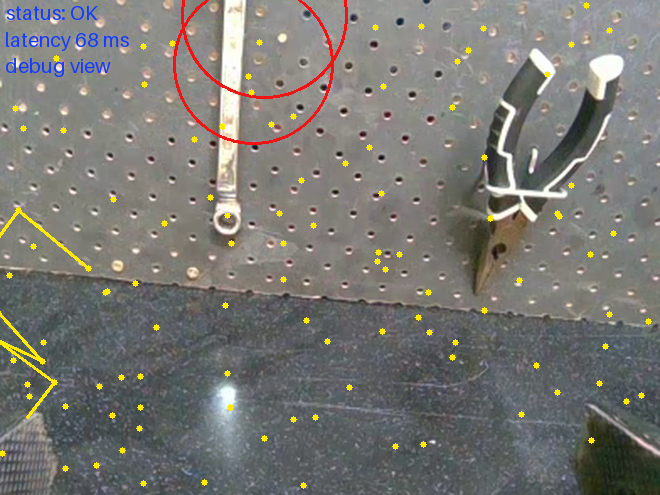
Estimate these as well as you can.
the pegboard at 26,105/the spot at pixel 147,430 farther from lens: The pegboard at 26,105
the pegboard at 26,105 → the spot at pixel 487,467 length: 0.334 meters
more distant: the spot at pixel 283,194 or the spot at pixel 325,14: The spot at pixel 283,194
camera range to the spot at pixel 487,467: 0.278 meters
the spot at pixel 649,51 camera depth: 0.311 meters
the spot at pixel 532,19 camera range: 0.303 meters
